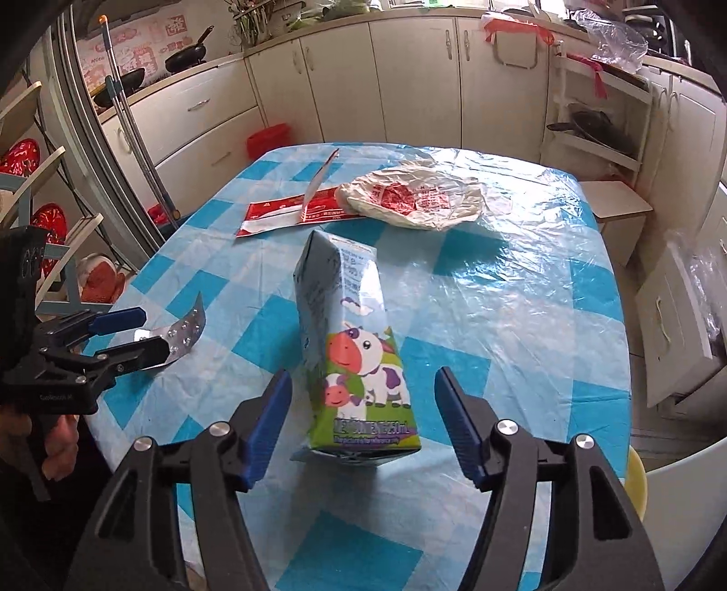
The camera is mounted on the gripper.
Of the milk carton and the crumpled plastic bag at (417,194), the crumpled plastic bag is less tall.
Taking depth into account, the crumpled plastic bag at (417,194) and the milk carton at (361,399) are two hundred twenty-nine millimetres apart.
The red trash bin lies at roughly one thousand two hundred three millimetres from the camera.
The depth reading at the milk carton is ninety-four millimetres.
